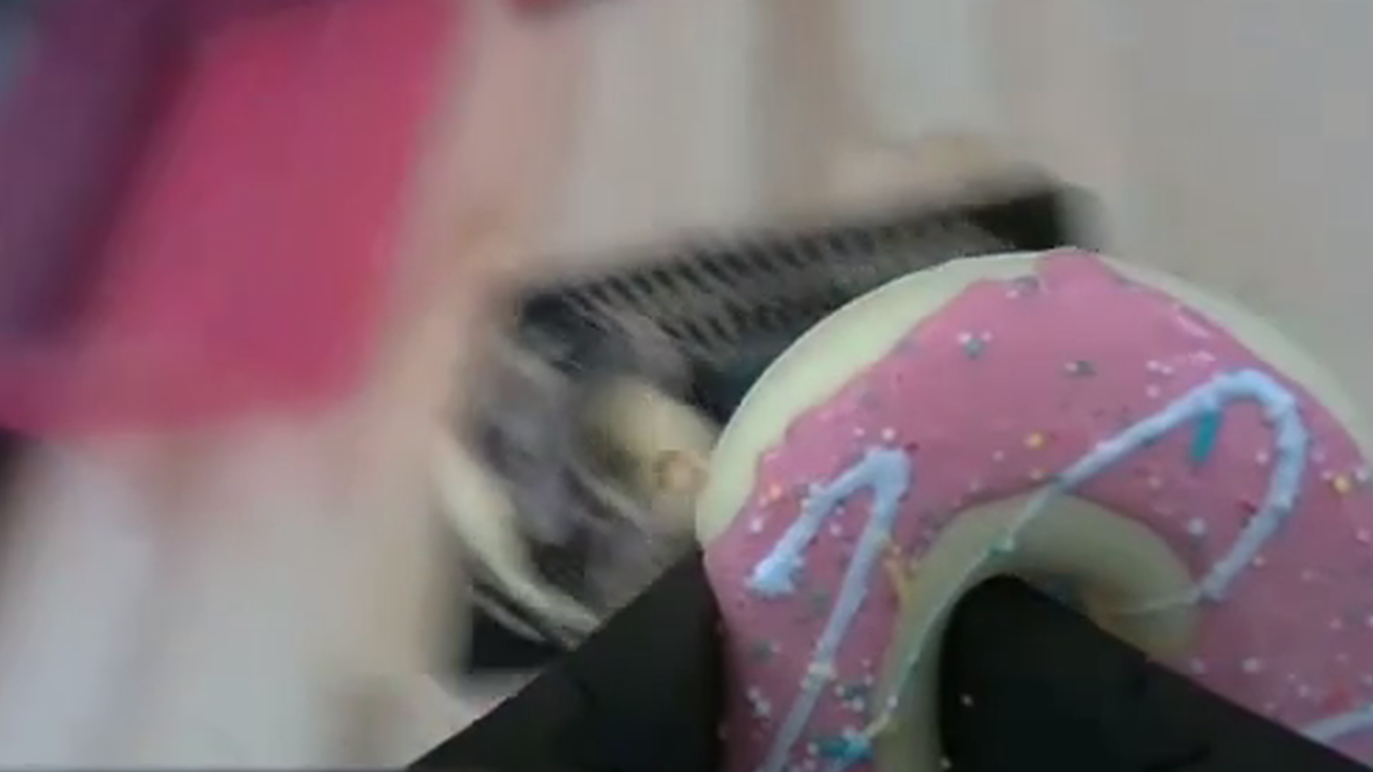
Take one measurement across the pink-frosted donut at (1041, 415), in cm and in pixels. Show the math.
Actual size ≈ 6.7 cm
Edge pixels: (729, 679), (1364, 435)
Apparent size = √((1364 − 729)² + (679 − 435)²) = 680 px
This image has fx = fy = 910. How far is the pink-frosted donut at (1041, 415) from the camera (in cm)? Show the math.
Depth = focal length × actual size ÷ apparent size = 910 × 6.7 ÷ 680 = 9.0 cm
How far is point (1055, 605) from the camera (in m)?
0.086
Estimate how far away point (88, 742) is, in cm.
30.6
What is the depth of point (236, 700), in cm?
29.4
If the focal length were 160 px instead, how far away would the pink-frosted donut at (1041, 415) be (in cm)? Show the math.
Depth = focal length × actual size ÷ apparent size = 160 × 6.7 ÷ 680 = 1.6 cm
